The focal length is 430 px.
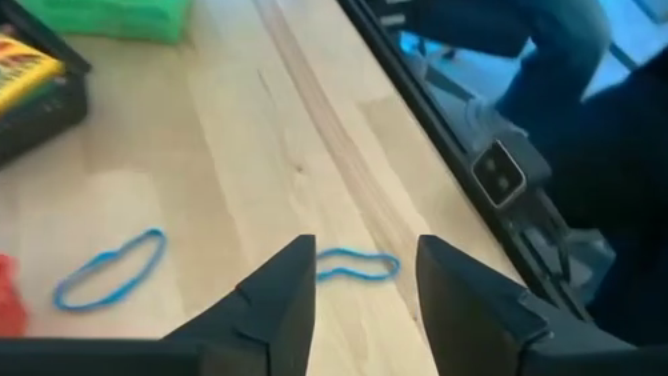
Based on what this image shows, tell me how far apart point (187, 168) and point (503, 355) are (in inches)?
12.28

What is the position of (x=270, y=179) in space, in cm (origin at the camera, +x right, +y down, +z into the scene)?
(-5.1, -0.7, 34.5)

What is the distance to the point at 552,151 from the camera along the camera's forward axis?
2.807ft

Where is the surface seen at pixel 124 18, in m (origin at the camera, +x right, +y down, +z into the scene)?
(-0.190, -0.154, 0.382)

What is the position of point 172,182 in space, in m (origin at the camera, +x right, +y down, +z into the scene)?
(-0.125, -0.005, 0.331)

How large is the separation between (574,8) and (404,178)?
858mm

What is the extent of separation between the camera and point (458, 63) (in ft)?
4.922

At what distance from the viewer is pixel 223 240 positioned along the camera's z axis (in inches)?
12.26

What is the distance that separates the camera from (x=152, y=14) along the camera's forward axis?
1.244ft

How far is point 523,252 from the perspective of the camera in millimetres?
335

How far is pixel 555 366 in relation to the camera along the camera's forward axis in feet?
0.174

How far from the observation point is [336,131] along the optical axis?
381 millimetres

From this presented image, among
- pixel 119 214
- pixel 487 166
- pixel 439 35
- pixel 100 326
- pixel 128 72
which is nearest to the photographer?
pixel 100 326

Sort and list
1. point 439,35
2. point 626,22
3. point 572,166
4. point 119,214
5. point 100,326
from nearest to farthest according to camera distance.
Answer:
point 100,326 < point 119,214 < point 572,166 < point 439,35 < point 626,22

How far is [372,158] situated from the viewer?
0.371m

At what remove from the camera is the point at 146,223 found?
0.310m

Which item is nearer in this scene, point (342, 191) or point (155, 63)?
point (342, 191)

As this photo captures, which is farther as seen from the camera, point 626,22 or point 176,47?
point 626,22

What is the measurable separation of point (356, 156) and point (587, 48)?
2.900 feet

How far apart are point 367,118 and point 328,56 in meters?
0.086

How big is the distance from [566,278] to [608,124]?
1.951 ft

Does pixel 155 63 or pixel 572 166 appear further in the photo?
pixel 572 166

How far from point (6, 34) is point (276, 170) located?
25.2 centimetres
